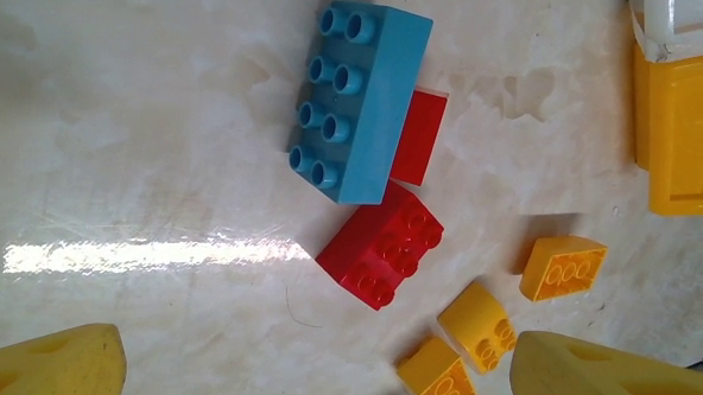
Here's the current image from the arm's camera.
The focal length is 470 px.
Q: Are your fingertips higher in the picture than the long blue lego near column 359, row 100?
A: no
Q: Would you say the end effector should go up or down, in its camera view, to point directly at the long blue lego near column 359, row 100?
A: up
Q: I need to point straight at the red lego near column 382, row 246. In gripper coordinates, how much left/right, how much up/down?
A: 26 mm right / 35 mm down
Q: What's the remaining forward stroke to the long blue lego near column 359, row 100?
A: 73 mm
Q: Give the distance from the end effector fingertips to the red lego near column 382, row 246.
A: 100 mm
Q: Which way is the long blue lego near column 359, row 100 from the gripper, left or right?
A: right
